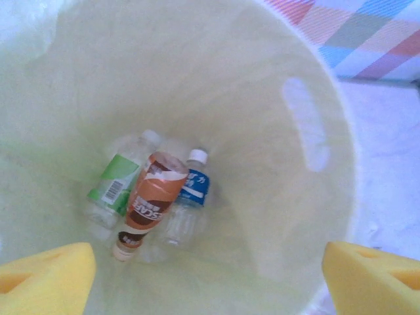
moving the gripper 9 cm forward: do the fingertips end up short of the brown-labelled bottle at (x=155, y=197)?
yep
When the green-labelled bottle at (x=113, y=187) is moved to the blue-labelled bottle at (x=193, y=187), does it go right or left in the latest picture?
right
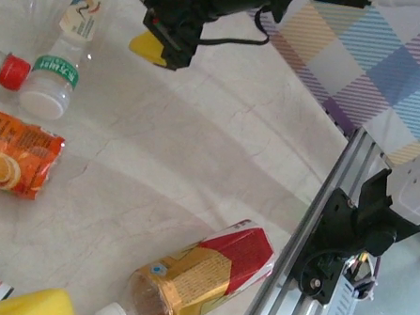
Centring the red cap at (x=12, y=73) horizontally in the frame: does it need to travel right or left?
right
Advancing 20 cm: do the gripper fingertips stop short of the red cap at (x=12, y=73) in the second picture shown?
yep
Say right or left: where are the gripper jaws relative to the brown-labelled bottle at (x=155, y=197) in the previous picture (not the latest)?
right
